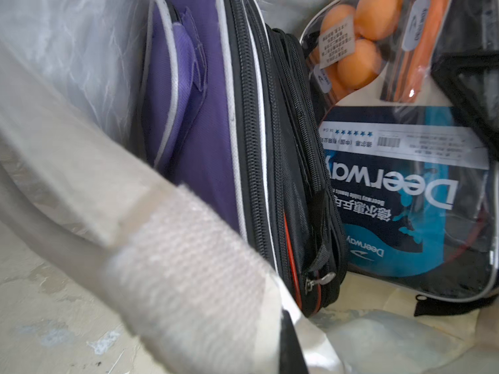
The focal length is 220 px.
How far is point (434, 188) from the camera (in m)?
0.17
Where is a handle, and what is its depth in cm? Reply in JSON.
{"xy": [181, 261], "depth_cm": 5.7}
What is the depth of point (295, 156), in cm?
16.6
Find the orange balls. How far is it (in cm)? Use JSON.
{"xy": [360, 61], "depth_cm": 19.8}
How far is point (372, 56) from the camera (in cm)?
19.5
